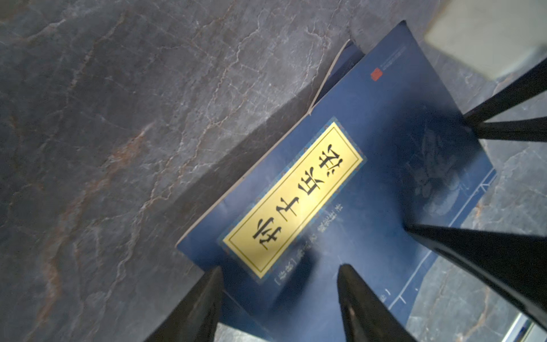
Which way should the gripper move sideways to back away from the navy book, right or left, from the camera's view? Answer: left
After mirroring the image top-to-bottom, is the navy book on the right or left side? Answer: right
